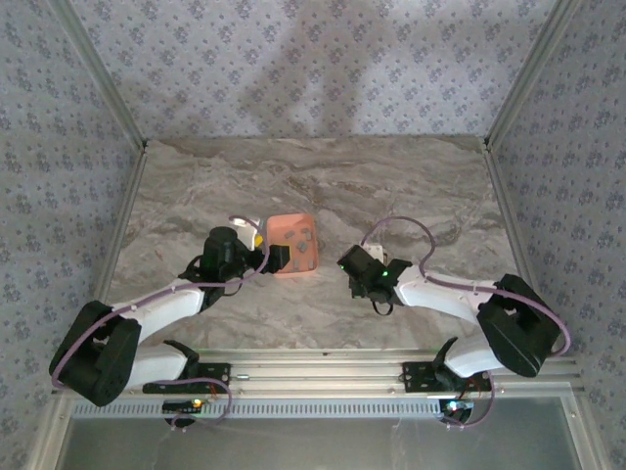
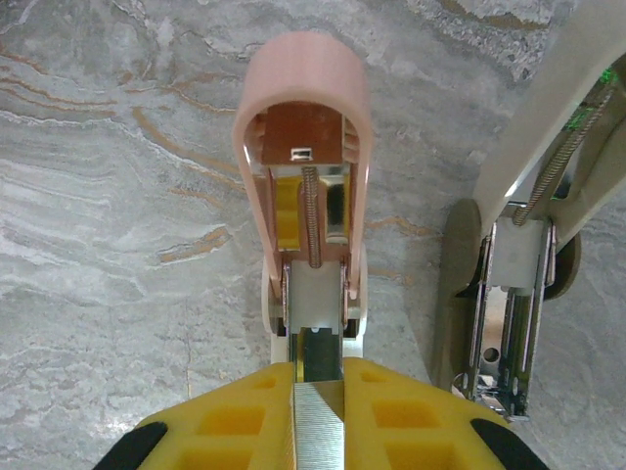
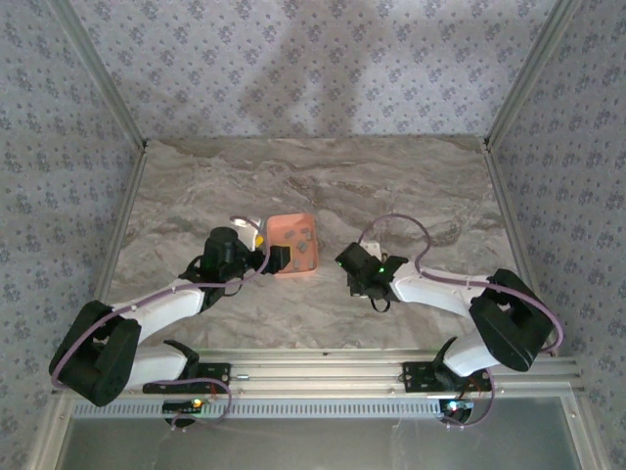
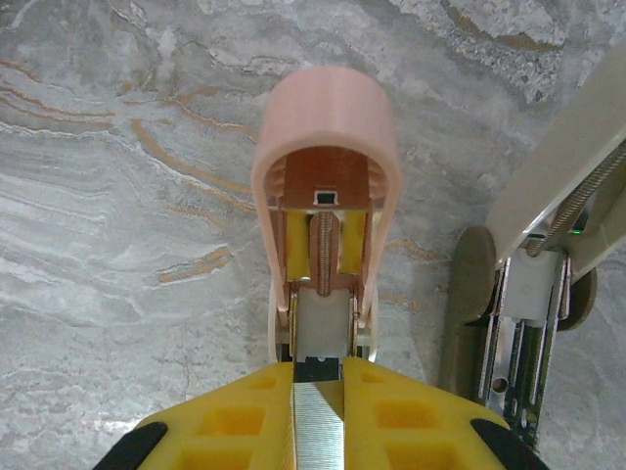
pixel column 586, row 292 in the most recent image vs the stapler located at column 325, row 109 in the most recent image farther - Pixel column 586, row 292 in the most recent image
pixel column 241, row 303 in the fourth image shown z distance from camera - 12 cm
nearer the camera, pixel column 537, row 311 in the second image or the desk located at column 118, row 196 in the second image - Pixel column 537, row 311 in the second image
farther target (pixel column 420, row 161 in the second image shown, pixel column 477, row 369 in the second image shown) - Pixel column 420, row 161 in the second image shown
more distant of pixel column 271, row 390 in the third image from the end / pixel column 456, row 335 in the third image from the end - Pixel column 456, row 335 in the third image from the end
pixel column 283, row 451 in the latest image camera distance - 7 cm
